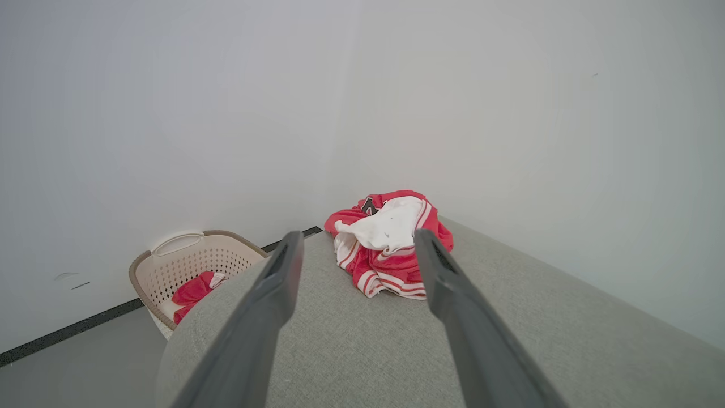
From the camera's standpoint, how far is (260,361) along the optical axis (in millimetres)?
64

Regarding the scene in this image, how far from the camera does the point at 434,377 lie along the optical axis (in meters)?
0.256

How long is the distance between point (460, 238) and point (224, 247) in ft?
2.002

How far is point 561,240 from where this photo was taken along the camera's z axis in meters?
0.604

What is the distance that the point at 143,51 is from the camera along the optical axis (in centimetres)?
45.0

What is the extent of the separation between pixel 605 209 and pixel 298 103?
74.8cm

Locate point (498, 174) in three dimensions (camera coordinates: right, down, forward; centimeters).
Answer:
(31.6, -5.0, 64.1)

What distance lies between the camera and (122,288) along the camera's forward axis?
605mm

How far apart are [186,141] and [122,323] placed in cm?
44.9

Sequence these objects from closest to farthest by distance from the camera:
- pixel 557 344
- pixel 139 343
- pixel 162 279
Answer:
pixel 557 344 < pixel 139 343 < pixel 162 279

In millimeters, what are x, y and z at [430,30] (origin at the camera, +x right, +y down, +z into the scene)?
(160, -388, 643)

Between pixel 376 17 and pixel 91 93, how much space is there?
0.621m

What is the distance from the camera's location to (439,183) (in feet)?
2.378

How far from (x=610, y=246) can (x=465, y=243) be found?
0.341 meters

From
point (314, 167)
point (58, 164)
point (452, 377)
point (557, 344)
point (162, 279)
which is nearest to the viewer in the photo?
point (452, 377)

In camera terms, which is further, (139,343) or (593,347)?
(139,343)

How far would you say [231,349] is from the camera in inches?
2.38

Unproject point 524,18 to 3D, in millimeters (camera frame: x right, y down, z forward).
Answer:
(326, -356, 542)

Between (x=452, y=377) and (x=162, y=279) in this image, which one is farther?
(x=162, y=279)

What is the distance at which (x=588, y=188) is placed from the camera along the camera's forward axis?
0.556m

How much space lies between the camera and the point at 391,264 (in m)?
0.332

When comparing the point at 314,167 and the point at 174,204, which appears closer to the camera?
the point at 174,204

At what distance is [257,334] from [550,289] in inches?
18.11
